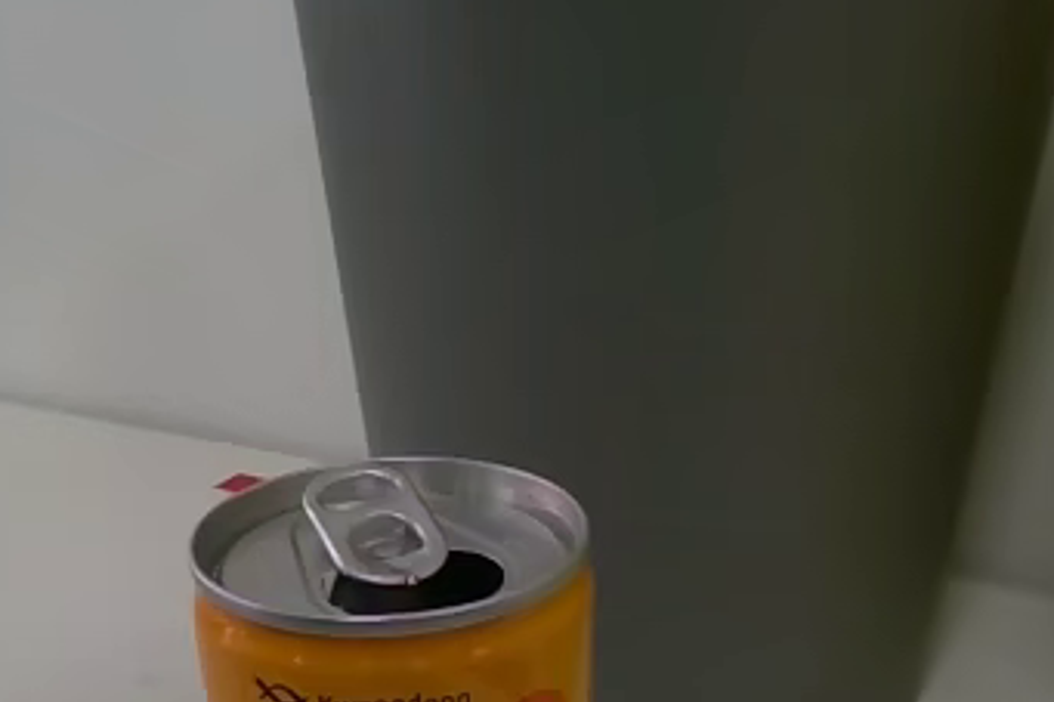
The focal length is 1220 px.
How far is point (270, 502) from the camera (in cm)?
17.3
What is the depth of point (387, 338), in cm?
30.9
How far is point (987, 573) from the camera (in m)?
0.415
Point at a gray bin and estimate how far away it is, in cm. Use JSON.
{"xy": [727, 187], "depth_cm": 24.8}
